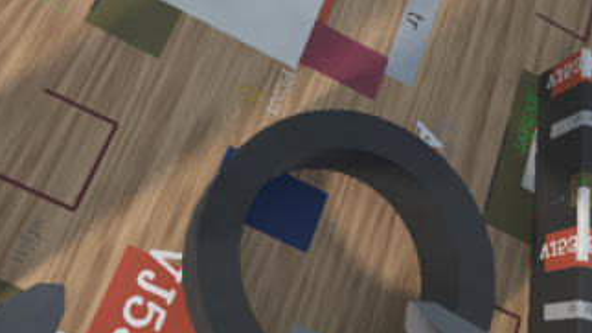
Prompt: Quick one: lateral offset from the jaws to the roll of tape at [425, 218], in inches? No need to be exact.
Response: right 3 inches

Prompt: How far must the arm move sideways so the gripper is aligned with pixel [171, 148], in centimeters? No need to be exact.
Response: left 2 centimeters

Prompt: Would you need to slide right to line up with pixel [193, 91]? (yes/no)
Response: no

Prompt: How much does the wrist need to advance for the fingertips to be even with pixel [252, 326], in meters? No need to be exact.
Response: 0.02 meters

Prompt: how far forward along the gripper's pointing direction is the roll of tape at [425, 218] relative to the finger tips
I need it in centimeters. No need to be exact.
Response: 6 centimeters

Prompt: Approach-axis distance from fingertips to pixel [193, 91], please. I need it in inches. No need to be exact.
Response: 3 inches

